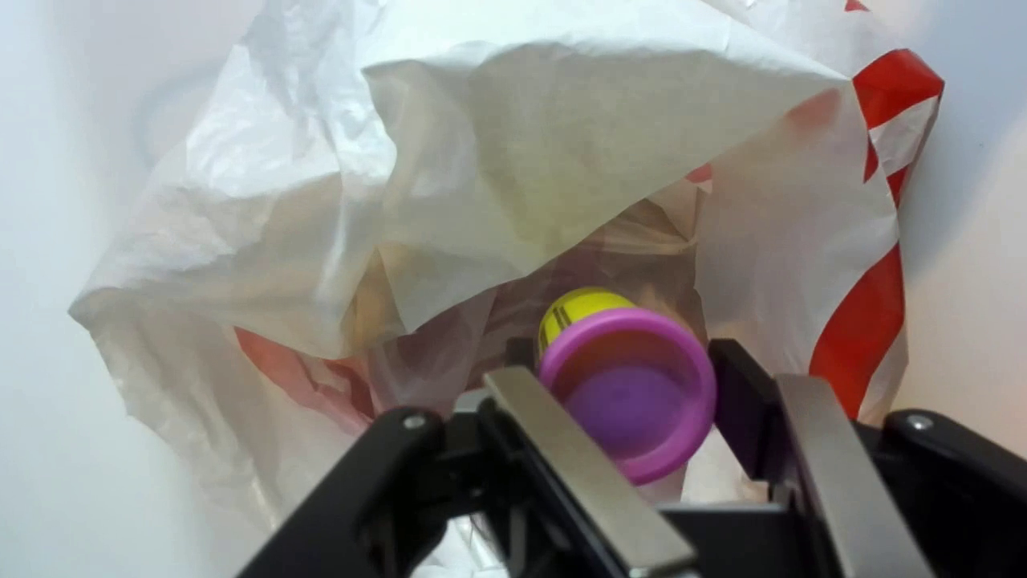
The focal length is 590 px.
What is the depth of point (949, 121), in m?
0.272
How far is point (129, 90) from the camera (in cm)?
31.9
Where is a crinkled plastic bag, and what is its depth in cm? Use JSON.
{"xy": [454, 157], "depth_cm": 16.3}
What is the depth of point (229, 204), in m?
0.193
